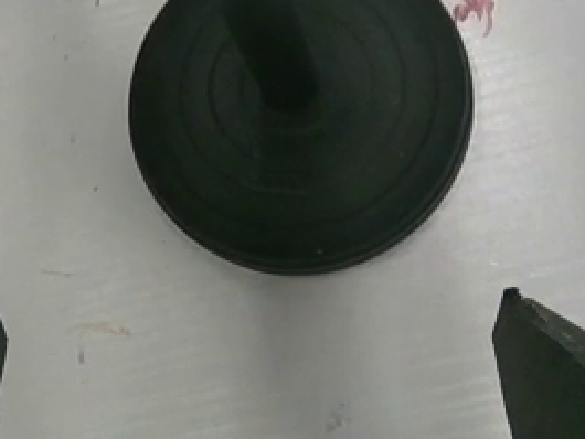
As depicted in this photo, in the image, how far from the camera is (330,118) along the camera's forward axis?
26.7 centimetres

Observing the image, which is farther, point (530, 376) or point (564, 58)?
point (564, 58)

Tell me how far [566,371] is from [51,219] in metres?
0.209

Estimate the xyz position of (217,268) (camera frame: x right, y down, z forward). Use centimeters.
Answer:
(-2.4, 1.5, 27.6)

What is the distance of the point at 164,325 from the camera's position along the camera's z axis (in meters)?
0.275

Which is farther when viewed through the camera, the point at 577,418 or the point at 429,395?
the point at 429,395

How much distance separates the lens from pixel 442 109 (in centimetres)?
26.5

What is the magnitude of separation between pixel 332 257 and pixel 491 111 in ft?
0.225

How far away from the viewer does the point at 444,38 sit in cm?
26.9

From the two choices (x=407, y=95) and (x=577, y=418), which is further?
(x=407, y=95)

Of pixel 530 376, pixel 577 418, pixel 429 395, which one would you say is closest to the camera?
pixel 577 418

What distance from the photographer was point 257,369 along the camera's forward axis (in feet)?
0.880

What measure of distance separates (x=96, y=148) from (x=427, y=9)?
0.117 meters

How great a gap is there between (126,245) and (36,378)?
51 mm

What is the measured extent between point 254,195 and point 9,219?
0.282 ft

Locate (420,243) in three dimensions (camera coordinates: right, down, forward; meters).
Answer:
(0.039, 0.007, 0.269)

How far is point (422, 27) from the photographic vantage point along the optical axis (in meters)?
0.270

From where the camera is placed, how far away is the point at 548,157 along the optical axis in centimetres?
26.8

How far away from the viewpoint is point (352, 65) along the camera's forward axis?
26.9 centimetres

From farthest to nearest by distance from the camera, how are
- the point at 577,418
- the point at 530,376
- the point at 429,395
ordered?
the point at 429,395 > the point at 530,376 > the point at 577,418

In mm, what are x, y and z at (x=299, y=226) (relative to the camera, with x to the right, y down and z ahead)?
(2, 2, 265)

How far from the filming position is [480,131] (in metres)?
0.273

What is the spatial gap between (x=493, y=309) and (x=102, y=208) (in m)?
0.129
